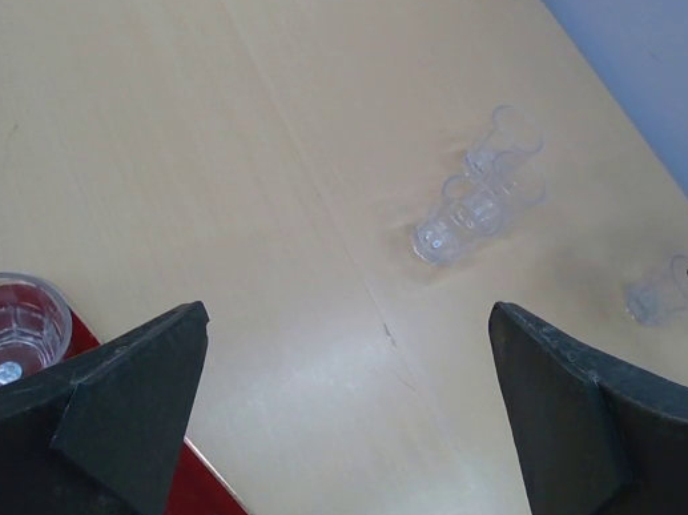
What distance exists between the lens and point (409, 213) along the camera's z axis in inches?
19.96

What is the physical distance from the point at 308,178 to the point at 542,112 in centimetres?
39.6

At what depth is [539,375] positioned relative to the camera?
0.351 feet

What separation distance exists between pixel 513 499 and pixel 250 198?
325 mm

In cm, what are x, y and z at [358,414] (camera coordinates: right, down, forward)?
(1.1, 11.8, 39.0)

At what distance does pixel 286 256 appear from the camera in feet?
1.41

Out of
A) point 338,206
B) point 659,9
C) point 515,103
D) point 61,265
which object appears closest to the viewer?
point 61,265

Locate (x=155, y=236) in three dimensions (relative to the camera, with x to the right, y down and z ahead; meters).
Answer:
(-0.141, -0.016, 0.394)

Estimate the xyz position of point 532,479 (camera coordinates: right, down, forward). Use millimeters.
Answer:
(41, 49, 112)

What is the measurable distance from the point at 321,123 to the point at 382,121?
7.5 centimetres

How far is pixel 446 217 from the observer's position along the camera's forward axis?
52.5cm

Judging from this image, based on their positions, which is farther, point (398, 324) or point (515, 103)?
point (515, 103)

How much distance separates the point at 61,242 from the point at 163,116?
144mm

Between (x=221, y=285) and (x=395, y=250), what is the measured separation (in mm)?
164

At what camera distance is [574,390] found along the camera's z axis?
88 mm

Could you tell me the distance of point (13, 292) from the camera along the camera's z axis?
1.060 ft

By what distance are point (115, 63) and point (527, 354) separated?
45.8cm

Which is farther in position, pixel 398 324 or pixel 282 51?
pixel 282 51

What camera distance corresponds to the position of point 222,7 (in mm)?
544

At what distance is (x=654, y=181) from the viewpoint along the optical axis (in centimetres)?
73.4

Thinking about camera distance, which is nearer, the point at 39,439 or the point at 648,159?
the point at 39,439

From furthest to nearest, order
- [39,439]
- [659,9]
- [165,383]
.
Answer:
[659,9]
[165,383]
[39,439]

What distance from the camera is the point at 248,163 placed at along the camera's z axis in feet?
1.51
